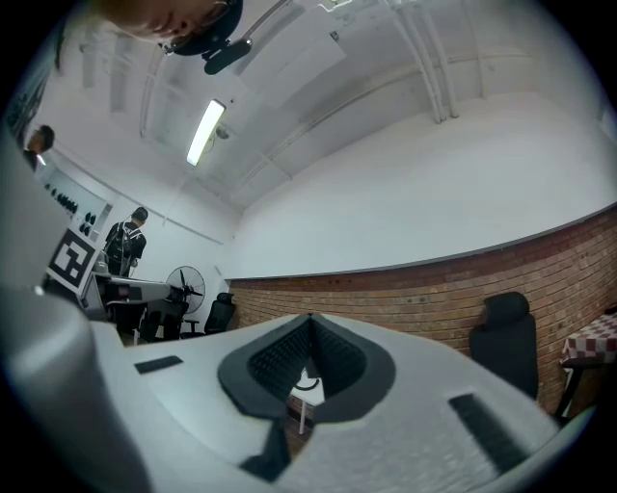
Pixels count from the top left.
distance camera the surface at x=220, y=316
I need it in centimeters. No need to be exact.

188 cm.

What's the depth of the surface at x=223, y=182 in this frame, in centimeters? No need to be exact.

260 cm.

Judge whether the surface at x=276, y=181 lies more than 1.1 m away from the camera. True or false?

True.

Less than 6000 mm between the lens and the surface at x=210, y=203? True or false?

True.

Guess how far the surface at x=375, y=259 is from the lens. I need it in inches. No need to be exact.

38 in.

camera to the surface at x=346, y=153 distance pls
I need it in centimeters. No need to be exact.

164 cm.

